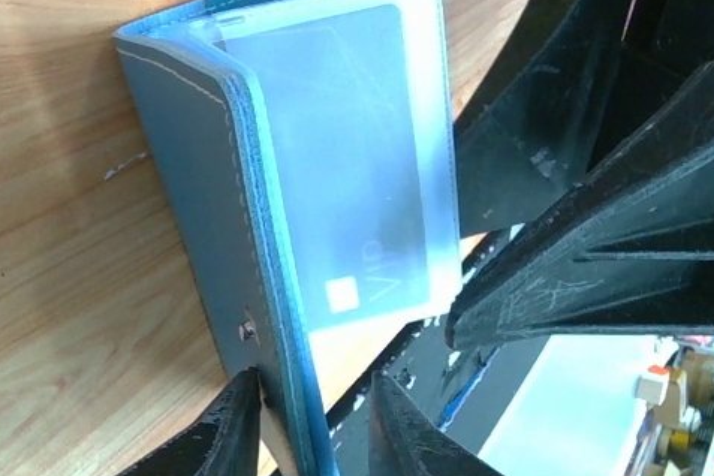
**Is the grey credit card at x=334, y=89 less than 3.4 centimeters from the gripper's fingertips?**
no

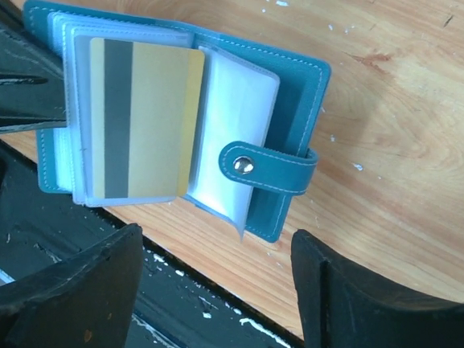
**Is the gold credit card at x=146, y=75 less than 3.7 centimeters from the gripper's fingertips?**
no

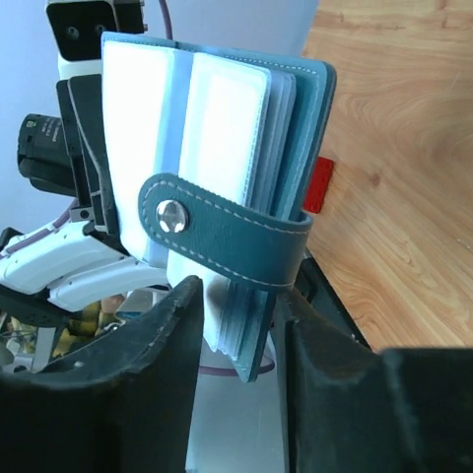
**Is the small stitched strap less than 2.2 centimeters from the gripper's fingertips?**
no

